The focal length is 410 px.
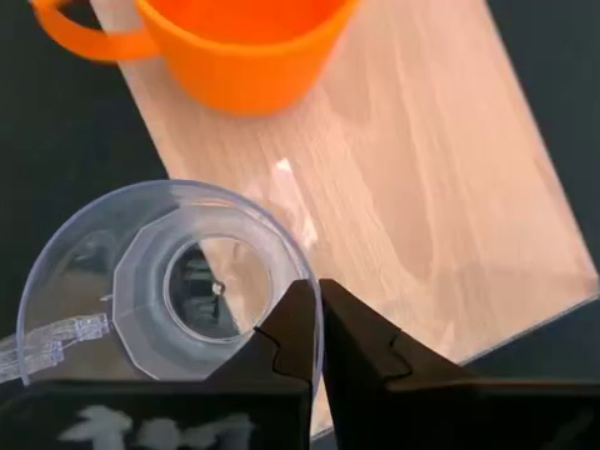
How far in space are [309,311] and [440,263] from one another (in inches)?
6.25

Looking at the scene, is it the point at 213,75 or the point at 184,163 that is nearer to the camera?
the point at 213,75

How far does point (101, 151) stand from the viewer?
0.715 ft

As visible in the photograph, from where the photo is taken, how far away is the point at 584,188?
9.78 inches

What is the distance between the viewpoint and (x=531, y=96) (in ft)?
0.805

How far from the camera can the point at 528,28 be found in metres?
0.245

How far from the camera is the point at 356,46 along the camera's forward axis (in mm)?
214

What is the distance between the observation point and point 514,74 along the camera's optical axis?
0.757 feet

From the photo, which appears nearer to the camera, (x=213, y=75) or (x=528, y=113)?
(x=213, y=75)

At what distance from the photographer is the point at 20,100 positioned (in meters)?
0.214

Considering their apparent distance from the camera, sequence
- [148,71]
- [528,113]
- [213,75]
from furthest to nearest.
1. [528,113]
2. [148,71]
3. [213,75]

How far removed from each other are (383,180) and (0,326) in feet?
0.732

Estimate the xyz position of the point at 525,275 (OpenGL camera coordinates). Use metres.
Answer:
(0.125, -0.028, -0.232)

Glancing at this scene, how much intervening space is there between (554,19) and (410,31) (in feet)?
0.318

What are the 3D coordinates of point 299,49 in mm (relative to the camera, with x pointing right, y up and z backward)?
(0, 56, -128)

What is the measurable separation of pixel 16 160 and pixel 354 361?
22.8 cm

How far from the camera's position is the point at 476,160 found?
0.743 feet
